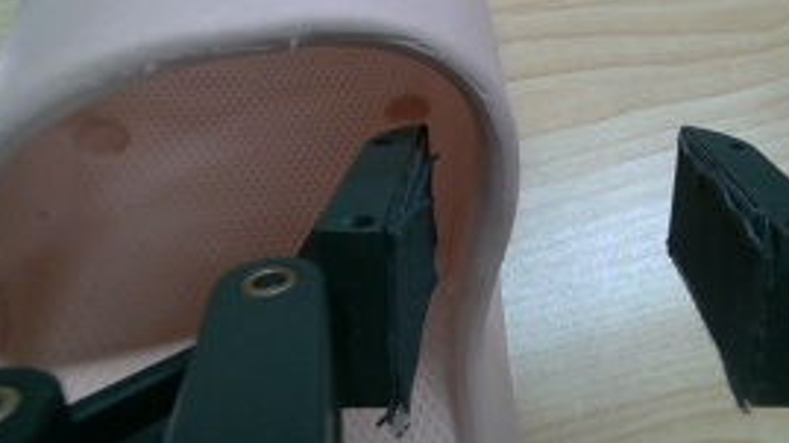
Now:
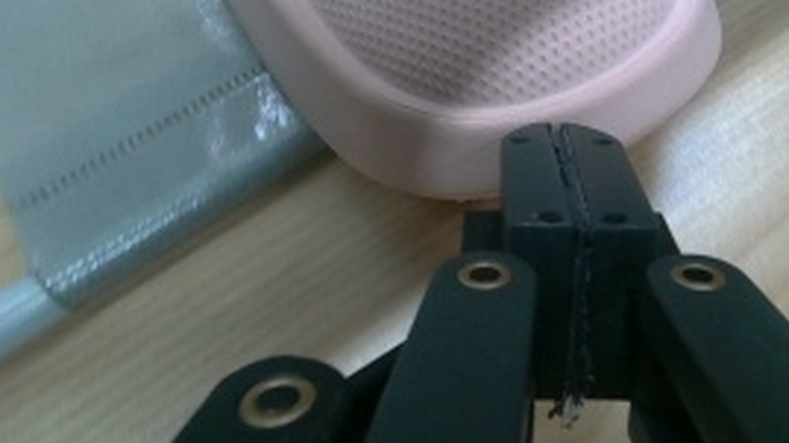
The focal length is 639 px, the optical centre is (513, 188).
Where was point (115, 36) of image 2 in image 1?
out of view
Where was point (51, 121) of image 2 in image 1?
out of view
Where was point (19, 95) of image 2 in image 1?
out of view
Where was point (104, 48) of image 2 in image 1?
out of view
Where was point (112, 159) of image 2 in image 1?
out of view
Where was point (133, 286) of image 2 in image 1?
out of view
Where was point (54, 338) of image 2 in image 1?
out of view
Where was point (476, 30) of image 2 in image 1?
out of view
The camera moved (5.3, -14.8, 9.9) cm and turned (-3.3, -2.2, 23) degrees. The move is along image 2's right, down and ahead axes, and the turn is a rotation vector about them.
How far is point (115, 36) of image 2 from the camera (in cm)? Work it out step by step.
Same point in image 1: out of view, so can't triangulate
Depth by eye ~ 16.2 cm
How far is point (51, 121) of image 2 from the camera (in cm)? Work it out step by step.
Same point in image 1: out of view, so can't triangulate
Depth by eye ~ 15.0 cm
